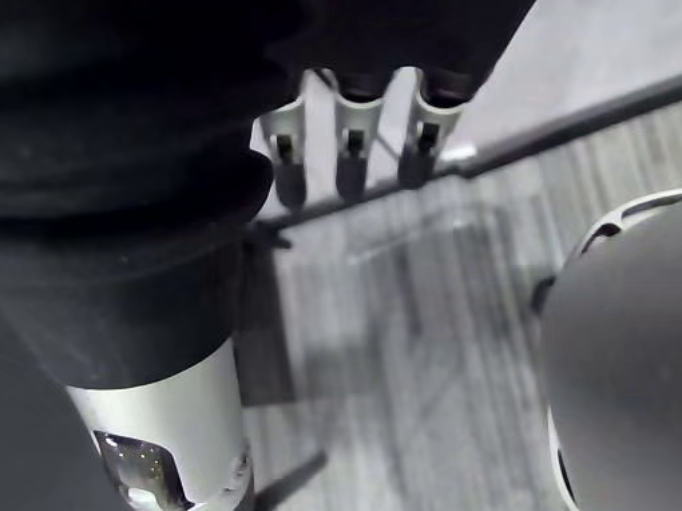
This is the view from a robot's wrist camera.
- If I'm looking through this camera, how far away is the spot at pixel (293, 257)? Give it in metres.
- 0.769 metres
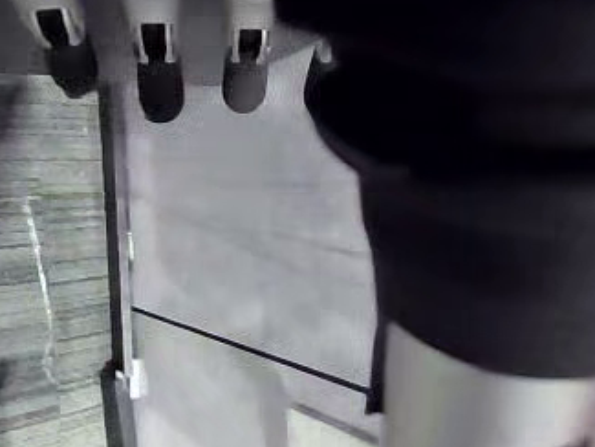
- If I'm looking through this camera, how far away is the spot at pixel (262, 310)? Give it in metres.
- 0.453 metres
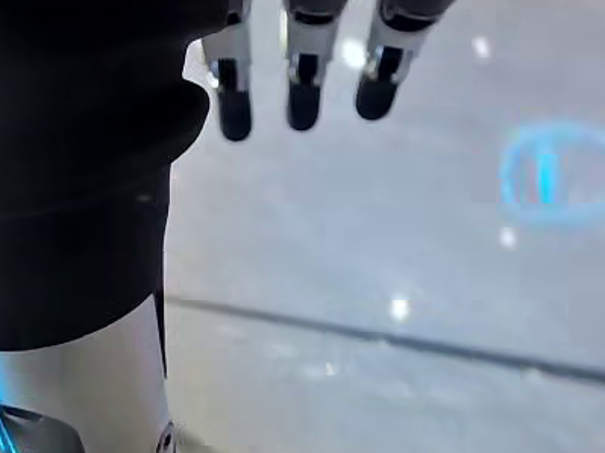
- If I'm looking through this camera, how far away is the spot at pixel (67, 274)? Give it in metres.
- 0.064 metres
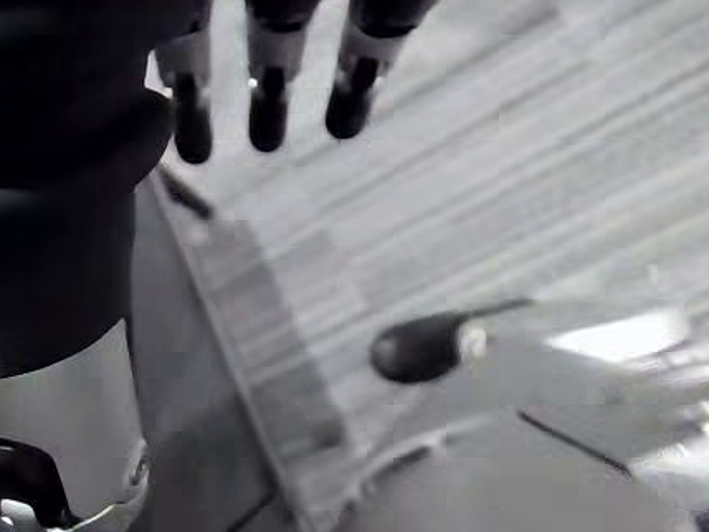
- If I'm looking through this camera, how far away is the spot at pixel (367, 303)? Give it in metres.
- 0.607 metres
